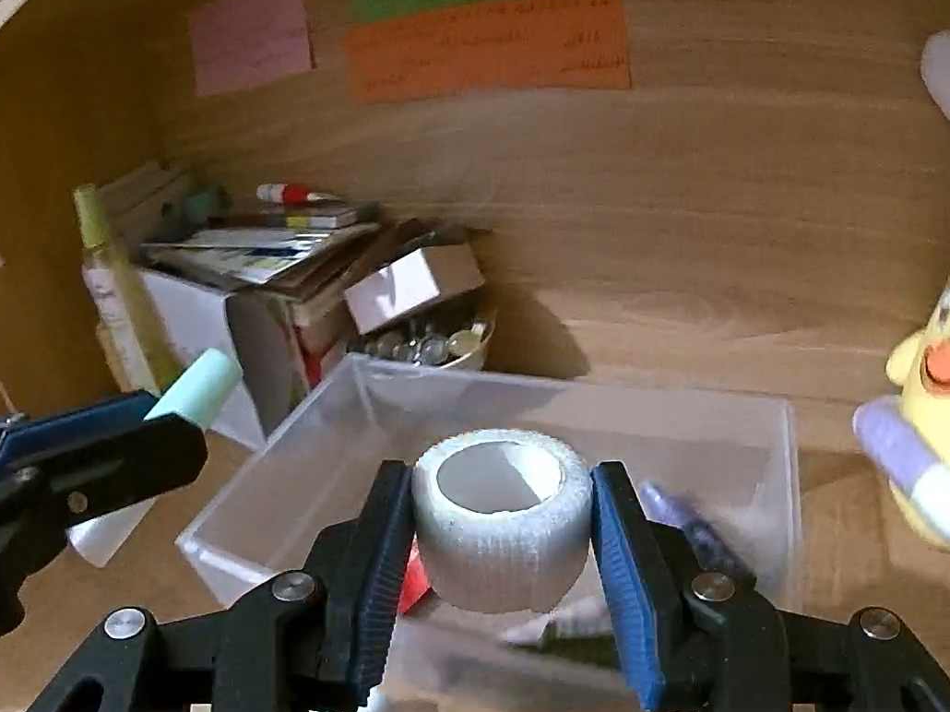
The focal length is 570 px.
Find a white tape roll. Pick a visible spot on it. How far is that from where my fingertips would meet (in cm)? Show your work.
Where the fingertips would meet: at (501, 497), depth: about 12.9 cm
White tape roll: at (500, 521), depth: about 10.2 cm
Forward = object depth - fingertip depth = 10.2 - 12.9 = -2.7 cm
Right of the fingertips: about 0.0 cm
Down from the fingertips: about -0.3 cm
Straight-line distance = sqrt(forward^2 + right^2 + down^2) = sqrt((-2.7)^2 + 0.0^2 + (-0.3)^2) = 2.7 cm
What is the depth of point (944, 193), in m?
0.257
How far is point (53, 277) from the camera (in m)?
0.408
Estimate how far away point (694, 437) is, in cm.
28.5
